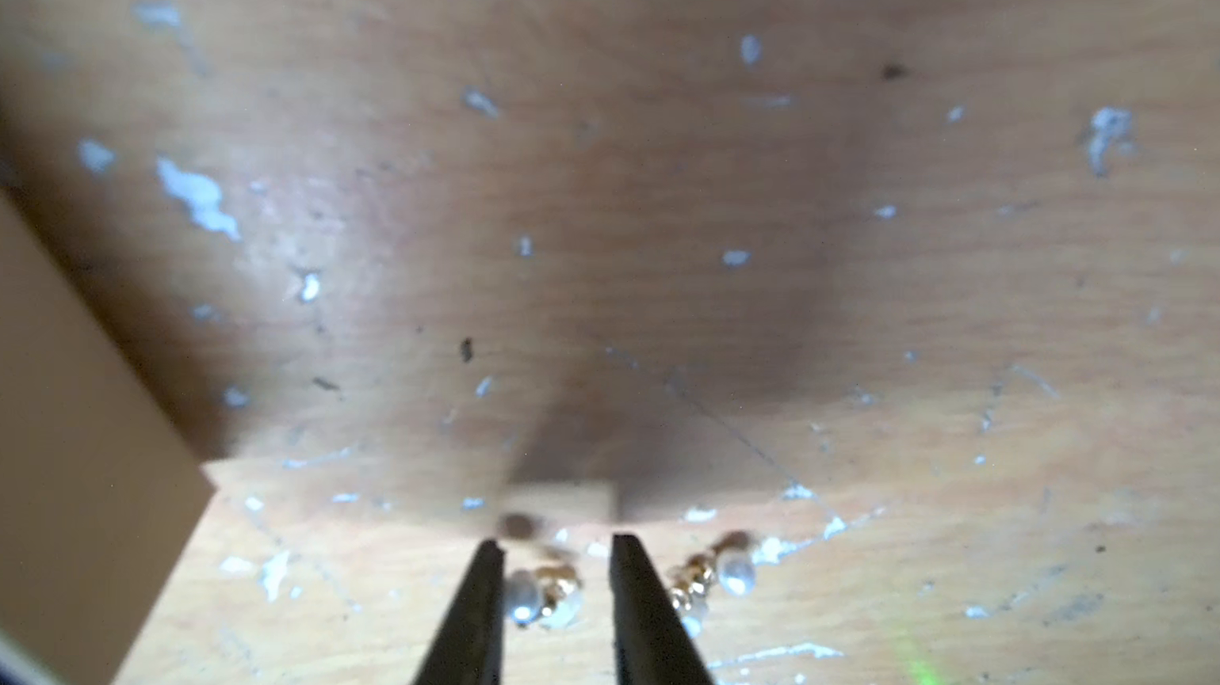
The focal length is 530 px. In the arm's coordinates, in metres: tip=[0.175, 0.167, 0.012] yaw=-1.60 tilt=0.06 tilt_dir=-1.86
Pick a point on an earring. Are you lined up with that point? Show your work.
Earring: pixel (544, 596)
Going straight down, the gripper lands at: (562, 529)
Offset right in the picture ≈ -0.004 m
Offset up in the picture ≈ -0.016 m
Picture right, in the arm's axes = (cos(yaw), sin(yaw)) = (cos(-1.60), sin(-1.60)) = (-0.029, -1.000)
Picture up, in the arm's axes = (-sin(yaw), cos(yaw)) = (1.000, -0.029)
Move = offset right * picture right + offset up * picture up = -0.004 * (-0.029, -1.000) + (-0.016) * (1.000, -0.029) = (-0.016, 0.004) m
New position = tip + move = (0.175, 0.167) + (-0.016, 0.004) = (0.159, 0.171) m
Distance to move = sqrt((-0.016)^2 + 0.004^2) = 0.016 m
Lined up (within 0.02 m)? 0.016 < 0.02, so yes
